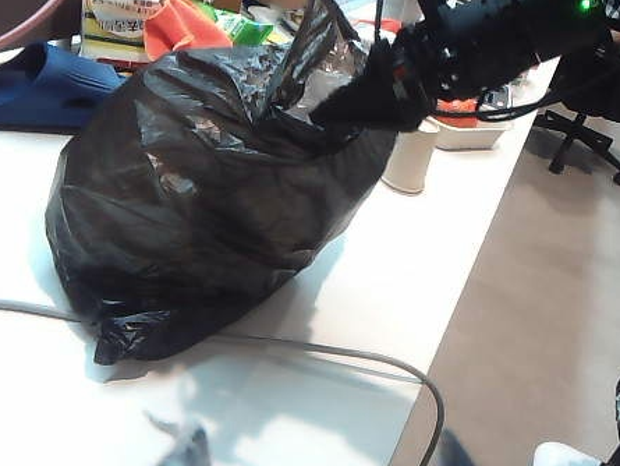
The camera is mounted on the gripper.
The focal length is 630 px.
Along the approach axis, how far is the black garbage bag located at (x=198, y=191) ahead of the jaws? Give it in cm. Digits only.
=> 37
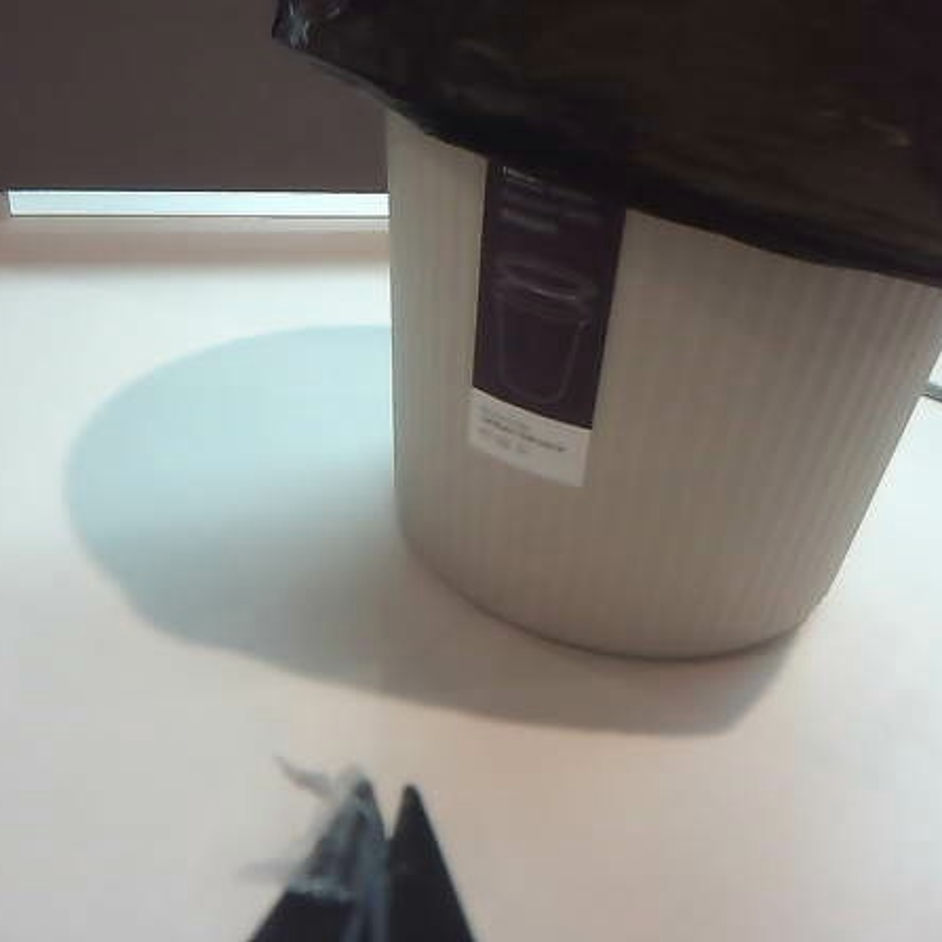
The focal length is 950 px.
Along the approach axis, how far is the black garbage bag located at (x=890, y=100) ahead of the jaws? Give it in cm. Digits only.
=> 16
